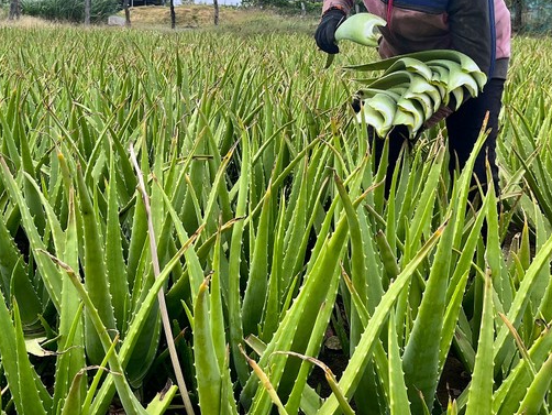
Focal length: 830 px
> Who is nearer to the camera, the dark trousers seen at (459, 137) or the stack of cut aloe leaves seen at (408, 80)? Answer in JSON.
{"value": "stack of cut aloe leaves"}
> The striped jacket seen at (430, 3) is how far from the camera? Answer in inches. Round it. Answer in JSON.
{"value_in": 90}
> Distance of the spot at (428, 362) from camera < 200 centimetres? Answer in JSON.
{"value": true}
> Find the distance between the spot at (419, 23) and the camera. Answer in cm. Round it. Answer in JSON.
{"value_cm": 237}
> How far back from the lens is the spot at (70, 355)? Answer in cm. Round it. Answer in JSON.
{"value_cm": 123}
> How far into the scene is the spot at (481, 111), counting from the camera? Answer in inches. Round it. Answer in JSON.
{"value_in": 100}
